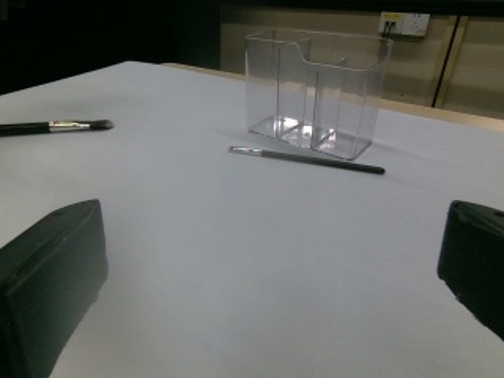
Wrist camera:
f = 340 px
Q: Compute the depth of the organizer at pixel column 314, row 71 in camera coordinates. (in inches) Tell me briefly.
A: The organizer at pixel column 314, row 71 lies at roughly 12 inches from the camera.
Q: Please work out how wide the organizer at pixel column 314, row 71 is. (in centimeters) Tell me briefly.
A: The organizer at pixel column 314, row 71 has a width of 13 centimeters.
